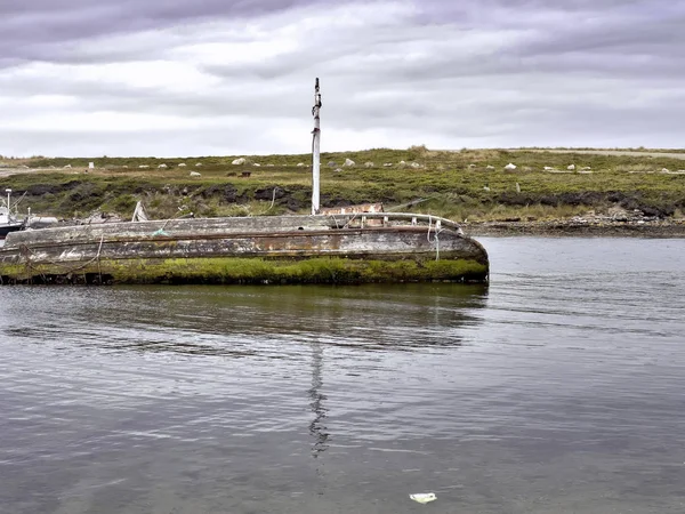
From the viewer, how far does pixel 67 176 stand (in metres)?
79.2

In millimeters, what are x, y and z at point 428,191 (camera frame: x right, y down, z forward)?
(7174, -5464, 69312)

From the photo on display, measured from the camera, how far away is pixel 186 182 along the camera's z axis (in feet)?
237

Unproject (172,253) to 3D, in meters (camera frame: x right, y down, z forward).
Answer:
(-5.57, -0.13, 27.36)

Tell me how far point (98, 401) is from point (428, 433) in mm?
4671

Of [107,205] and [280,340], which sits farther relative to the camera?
[107,205]

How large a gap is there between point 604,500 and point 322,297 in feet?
51.5

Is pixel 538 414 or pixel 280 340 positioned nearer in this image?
pixel 538 414

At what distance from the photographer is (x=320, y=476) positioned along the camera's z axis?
8516mm

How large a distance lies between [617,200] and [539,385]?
5854cm

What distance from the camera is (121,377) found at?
42.2 feet

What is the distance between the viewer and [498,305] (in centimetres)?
2155

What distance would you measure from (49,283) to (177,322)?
11.5m

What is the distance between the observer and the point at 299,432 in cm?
993

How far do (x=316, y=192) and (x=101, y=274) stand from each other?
7727mm

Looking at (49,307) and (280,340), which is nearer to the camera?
(280,340)

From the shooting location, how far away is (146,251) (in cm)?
2762

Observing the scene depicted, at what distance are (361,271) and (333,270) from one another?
86cm

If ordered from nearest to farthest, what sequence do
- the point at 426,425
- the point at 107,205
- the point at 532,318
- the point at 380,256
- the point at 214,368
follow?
the point at 426,425
the point at 214,368
the point at 532,318
the point at 380,256
the point at 107,205

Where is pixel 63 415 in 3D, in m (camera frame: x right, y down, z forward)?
(-3.62, 2.05, 10.80)

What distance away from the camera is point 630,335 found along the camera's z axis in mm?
16625

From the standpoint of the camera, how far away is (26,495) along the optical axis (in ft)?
26.5

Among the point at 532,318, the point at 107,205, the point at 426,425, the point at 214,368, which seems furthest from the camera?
the point at 107,205
